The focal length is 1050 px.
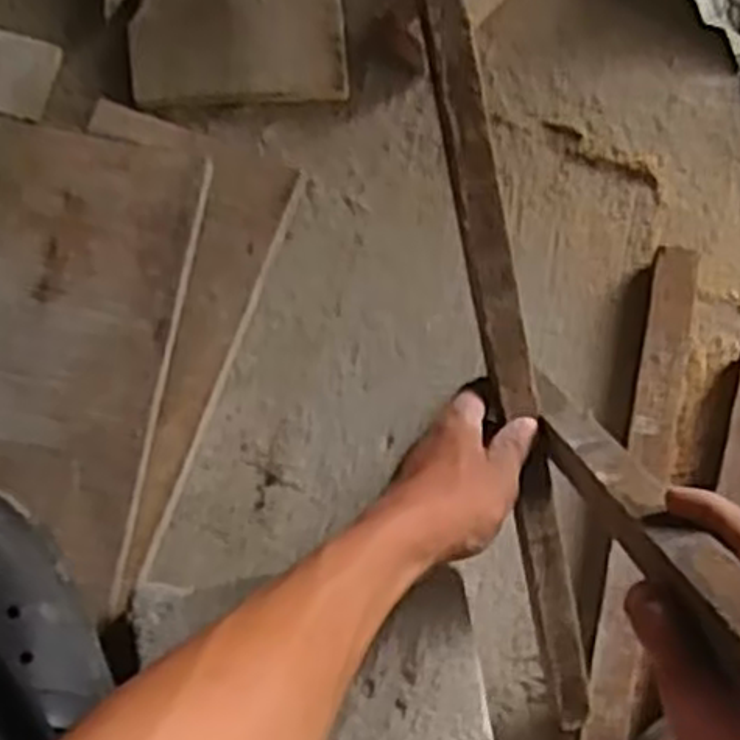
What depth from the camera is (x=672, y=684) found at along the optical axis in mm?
365

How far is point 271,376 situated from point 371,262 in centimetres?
10.9

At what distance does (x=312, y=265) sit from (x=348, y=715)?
1.048ft

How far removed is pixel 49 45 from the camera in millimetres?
808

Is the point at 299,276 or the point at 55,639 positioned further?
the point at 299,276

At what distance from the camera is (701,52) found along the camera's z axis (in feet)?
2.602

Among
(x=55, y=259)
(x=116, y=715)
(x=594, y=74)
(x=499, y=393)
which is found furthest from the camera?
(x=594, y=74)

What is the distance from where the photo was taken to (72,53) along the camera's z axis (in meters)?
0.816

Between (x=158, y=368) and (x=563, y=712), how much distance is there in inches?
13.51

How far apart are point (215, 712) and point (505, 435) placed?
28.2 centimetres

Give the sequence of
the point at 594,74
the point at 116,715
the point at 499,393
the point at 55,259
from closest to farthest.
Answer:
the point at 116,715
the point at 499,393
the point at 55,259
the point at 594,74

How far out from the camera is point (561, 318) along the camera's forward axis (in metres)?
0.749

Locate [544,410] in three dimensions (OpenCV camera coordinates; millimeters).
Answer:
(100, 23, 598)

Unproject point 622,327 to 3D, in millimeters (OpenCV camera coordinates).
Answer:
(181, -30, 744)

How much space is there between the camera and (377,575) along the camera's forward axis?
1.502 feet

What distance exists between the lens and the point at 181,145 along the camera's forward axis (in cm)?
74.7

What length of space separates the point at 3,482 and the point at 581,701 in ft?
1.290

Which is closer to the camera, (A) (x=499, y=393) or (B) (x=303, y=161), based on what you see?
(A) (x=499, y=393)

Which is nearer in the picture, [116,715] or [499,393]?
[116,715]

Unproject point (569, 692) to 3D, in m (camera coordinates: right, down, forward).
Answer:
(0.124, 0.203, 0.631)

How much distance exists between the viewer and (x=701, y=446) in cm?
71.1

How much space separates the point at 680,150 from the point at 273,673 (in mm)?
556

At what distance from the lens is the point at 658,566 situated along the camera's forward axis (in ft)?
1.308
